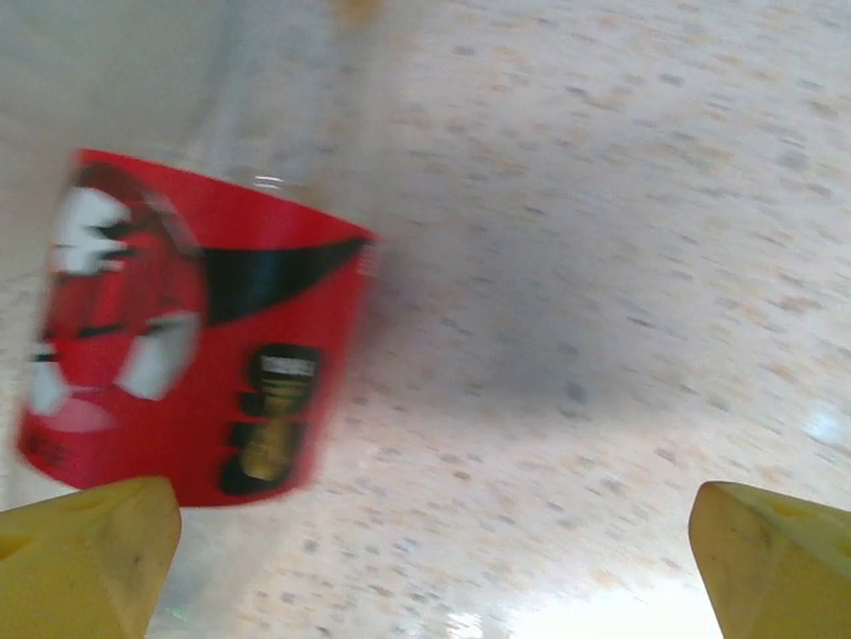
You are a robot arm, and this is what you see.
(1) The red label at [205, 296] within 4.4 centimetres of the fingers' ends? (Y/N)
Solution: N.
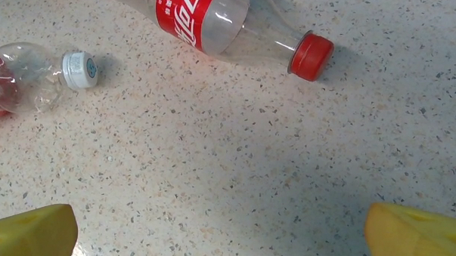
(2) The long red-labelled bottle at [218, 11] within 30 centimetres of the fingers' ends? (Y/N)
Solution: Y.
